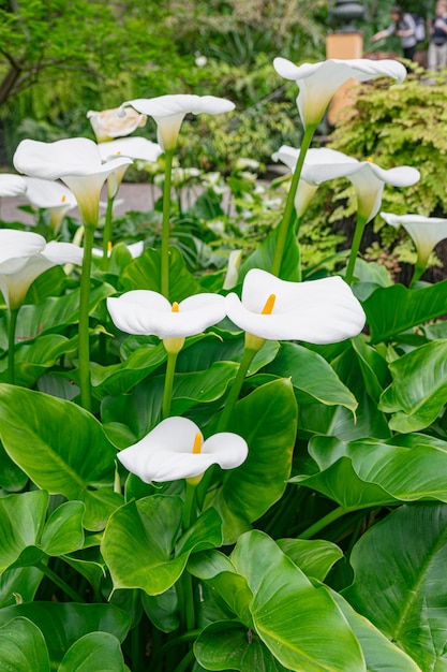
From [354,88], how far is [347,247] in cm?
49

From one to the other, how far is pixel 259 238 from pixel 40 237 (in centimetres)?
168

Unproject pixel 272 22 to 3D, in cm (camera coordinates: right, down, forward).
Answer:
(73, -467, 1037)

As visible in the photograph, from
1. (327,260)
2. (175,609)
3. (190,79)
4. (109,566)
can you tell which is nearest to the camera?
(109,566)

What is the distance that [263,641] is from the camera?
0.66 m

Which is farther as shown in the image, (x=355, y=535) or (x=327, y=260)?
(x=327, y=260)

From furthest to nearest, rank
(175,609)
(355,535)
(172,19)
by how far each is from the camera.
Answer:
1. (172,19)
2. (355,535)
3. (175,609)

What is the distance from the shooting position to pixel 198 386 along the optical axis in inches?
35.3

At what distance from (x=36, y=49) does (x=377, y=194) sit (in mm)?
1869

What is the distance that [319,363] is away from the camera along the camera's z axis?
2.93ft

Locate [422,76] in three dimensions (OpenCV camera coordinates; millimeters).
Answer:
(642, -834, 2242)

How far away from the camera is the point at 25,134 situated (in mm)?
9719

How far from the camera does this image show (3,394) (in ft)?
2.61

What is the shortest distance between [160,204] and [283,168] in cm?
663

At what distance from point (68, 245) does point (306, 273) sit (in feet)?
1.80

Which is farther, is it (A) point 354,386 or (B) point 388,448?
(A) point 354,386

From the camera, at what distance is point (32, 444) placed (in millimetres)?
810

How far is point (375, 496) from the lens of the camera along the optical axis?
742 millimetres

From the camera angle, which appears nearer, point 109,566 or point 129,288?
point 109,566

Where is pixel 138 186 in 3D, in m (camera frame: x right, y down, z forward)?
(-1.10, -1.94, 9.02)

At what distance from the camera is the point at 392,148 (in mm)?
2020

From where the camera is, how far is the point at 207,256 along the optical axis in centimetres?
239

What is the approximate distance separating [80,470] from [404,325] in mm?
553
